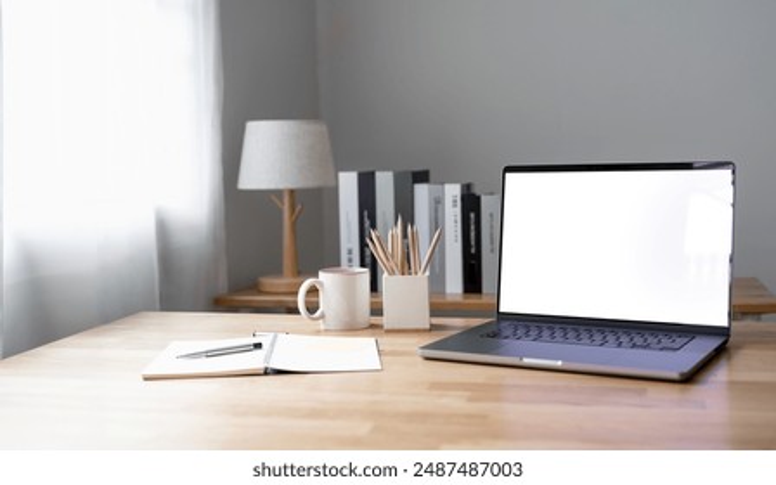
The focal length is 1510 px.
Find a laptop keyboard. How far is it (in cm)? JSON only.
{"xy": [589, 336], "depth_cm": 209.3}
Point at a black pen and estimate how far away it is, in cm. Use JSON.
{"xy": [222, 350], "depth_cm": 210.7}
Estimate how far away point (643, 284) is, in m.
2.130
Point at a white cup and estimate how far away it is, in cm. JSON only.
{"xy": [338, 298], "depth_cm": 228.2}
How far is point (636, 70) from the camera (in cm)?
357.1
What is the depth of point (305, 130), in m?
3.021
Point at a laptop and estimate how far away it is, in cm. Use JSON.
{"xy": [608, 269], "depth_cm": 215.8}
